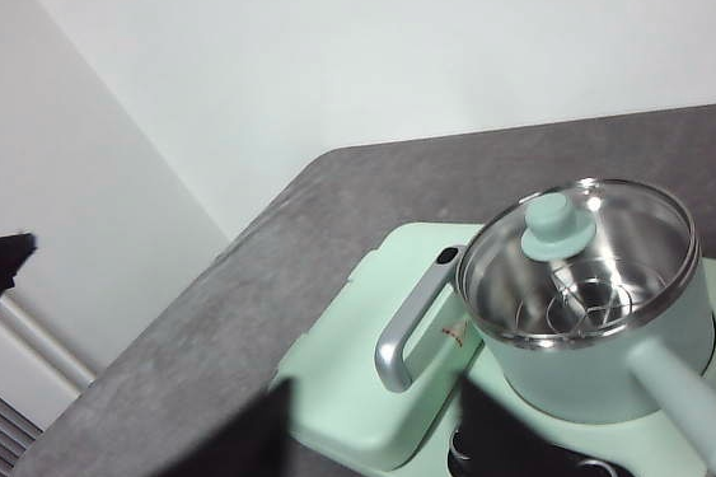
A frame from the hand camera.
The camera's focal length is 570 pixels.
> Quick check: fingertips to the handle at [391, 365], along the approach axis, how far?
27.1 centimeters
> Compared with the jaws, is the handle at [391, 365] on the left or the right?
right
